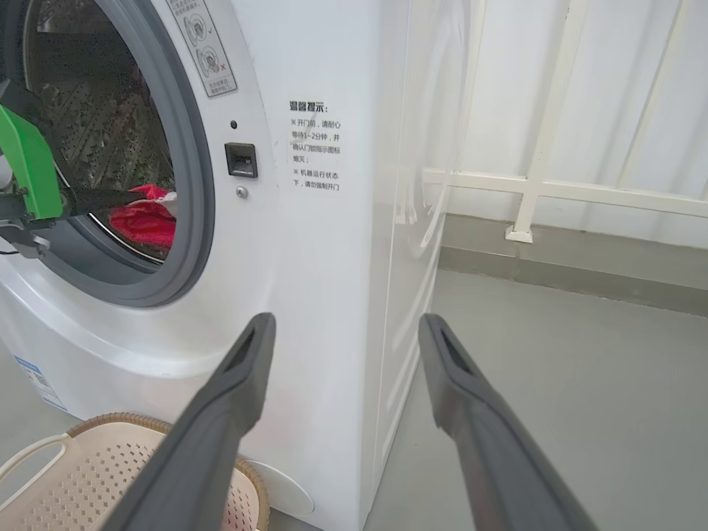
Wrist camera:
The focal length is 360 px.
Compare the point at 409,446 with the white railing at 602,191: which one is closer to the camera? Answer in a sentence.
For the point at 409,446 versus the white railing at 602,191, closer to the camera is the point at 409,446.
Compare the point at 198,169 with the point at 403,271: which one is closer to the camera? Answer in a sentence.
For the point at 198,169 versus the point at 403,271, closer to the camera is the point at 198,169.
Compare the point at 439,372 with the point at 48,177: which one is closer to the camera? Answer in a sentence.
For the point at 439,372 versus the point at 48,177, closer to the camera is the point at 439,372.
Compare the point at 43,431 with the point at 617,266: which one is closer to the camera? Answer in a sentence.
For the point at 43,431 versus the point at 617,266, closer to the camera is the point at 43,431.
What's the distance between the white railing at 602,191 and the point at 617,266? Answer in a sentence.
As the crow flies, the white railing at 602,191 to the point at 617,266 is 21.7 centimetres.
